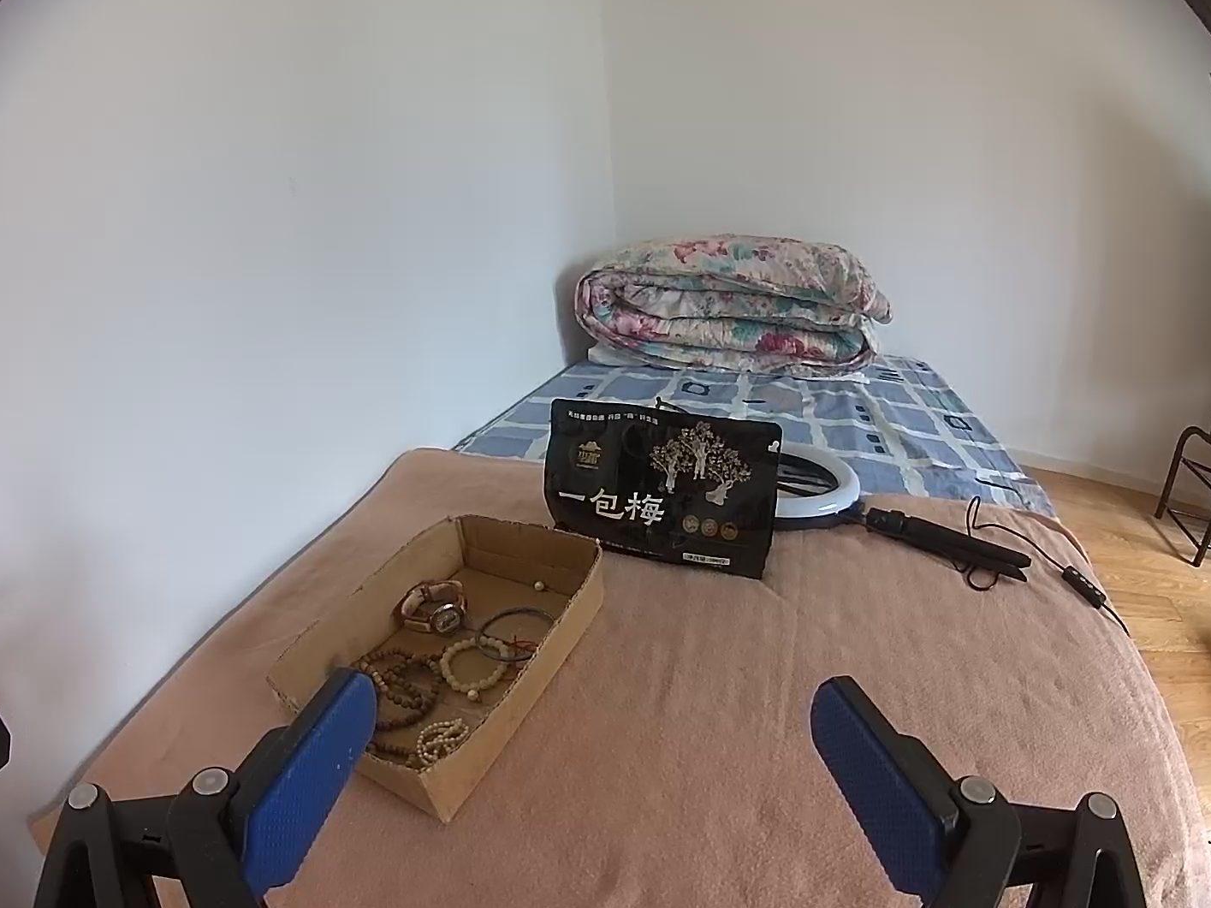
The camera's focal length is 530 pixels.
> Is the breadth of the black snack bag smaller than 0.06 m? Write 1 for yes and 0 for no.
0
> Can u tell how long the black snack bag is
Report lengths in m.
0.236 m, roughly.
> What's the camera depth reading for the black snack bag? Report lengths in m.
It's roughly 0.510 m from the lens.
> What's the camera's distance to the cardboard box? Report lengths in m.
The depth is 0.513 m.
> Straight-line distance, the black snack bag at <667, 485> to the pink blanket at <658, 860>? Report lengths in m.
The distance is about 0.342 m.
